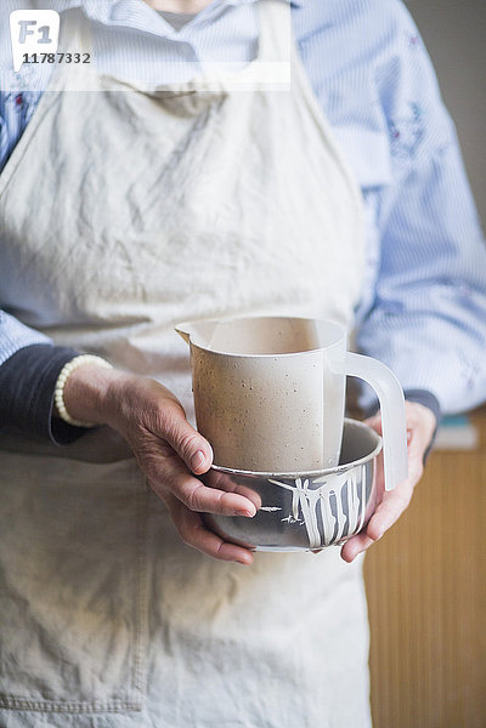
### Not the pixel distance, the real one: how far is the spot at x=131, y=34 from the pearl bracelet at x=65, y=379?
about 28.2 centimetres

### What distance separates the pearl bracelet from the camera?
about 87.4 centimetres

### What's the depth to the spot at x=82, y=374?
about 87.7 centimetres

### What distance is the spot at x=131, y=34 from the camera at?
about 91.9 centimetres

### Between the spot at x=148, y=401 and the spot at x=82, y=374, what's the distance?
about 7.7 centimetres

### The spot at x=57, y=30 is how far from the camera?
about 91.5 centimetres

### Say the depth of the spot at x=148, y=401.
about 82.7 centimetres

